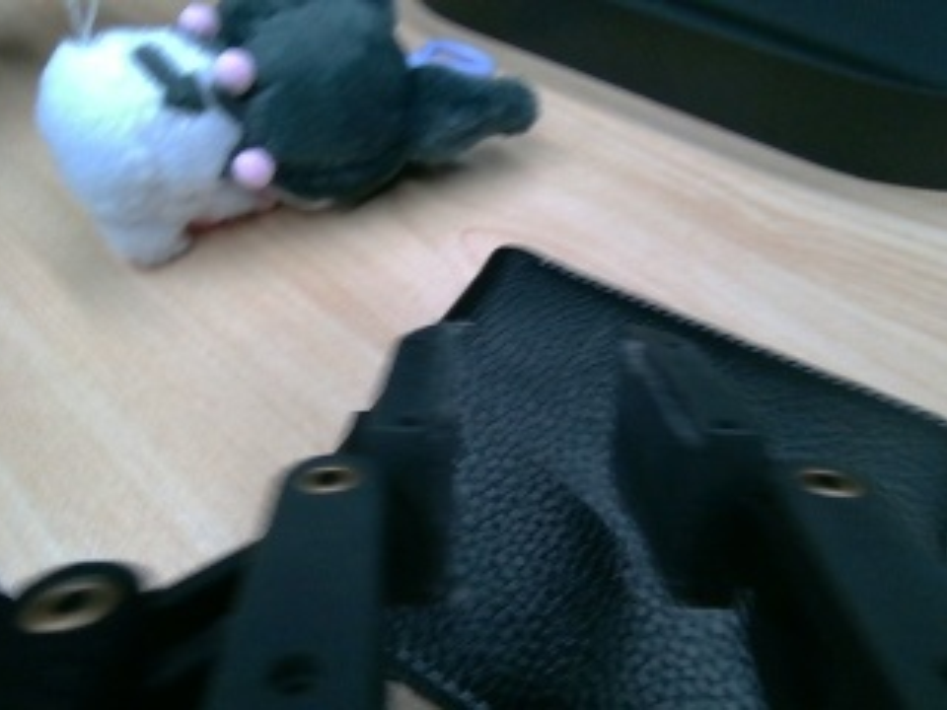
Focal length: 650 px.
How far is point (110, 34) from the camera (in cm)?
16.1
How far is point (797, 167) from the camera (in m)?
0.200
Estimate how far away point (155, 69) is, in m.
0.157
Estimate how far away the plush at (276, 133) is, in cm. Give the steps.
Actual size ~ 12.6 cm
Edges: (42, 133), (522, 133)
Apparent size = 522 - 42 = 480 px
Distance = focal length * actual size / apparent size = 650 * 12.6 / 480 = 17.1 cm
